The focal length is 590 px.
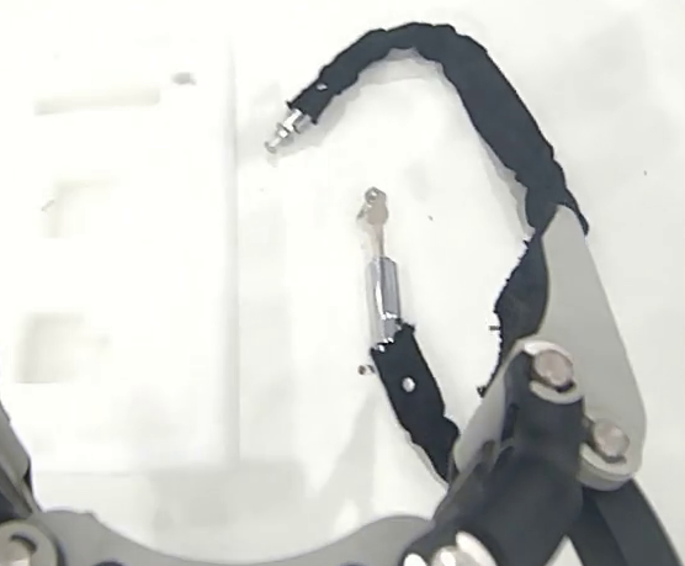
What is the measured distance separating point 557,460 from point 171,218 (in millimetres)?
307

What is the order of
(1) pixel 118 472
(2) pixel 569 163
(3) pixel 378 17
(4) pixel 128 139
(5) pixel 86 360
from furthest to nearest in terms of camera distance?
(3) pixel 378 17 > (2) pixel 569 163 > (4) pixel 128 139 > (5) pixel 86 360 > (1) pixel 118 472

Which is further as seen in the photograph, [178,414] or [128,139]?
[128,139]

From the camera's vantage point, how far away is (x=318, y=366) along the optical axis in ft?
1.18

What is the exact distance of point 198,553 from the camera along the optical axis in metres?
0.33

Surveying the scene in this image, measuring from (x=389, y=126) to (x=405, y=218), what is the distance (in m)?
0.07

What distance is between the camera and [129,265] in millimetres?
345

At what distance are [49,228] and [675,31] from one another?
18.23 inches

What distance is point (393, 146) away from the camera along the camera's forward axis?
0.41 metres

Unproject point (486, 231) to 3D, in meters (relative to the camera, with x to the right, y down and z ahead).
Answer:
(0.089, -0.033, 0.390)

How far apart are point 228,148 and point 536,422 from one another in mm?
334

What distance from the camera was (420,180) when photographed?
401mm

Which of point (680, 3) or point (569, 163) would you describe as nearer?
point (569, 163)

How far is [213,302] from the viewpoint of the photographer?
1.103 feet

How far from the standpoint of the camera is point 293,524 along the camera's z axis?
33.4 centimetres

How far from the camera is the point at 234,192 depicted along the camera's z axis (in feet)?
1.27

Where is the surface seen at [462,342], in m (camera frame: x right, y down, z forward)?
(0.068, 0.033, 0.368)
